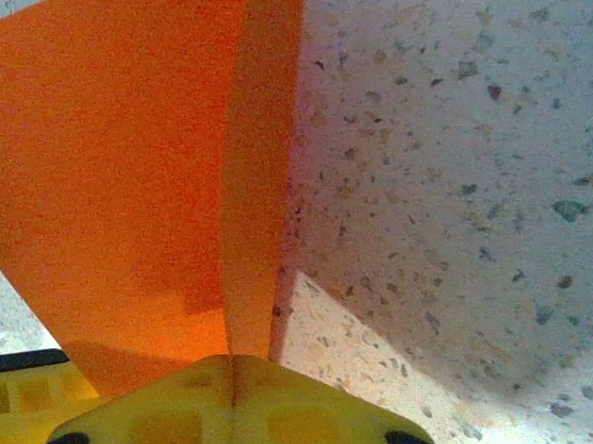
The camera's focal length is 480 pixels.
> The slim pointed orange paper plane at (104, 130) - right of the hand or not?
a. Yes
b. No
b
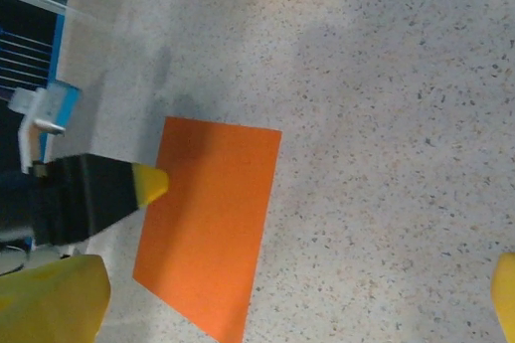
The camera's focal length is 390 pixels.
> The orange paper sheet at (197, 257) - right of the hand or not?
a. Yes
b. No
b
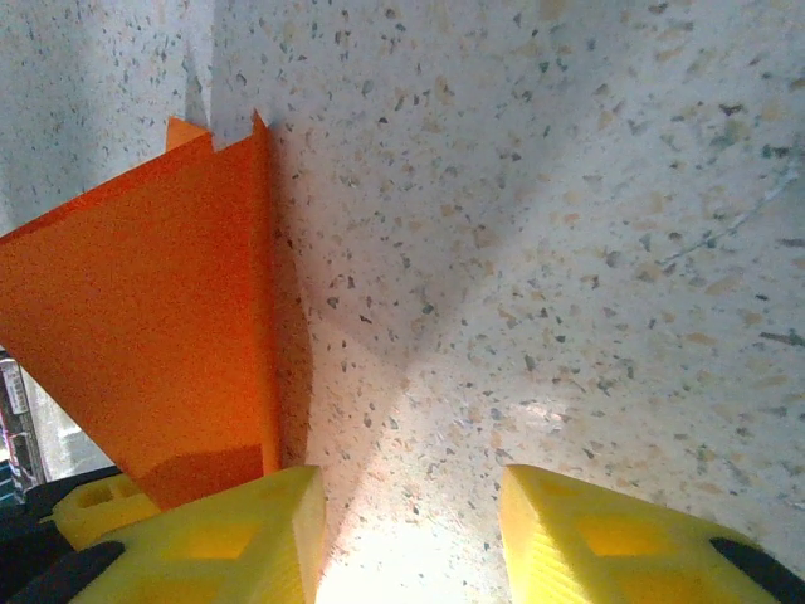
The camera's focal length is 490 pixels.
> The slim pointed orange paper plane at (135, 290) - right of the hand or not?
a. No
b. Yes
a
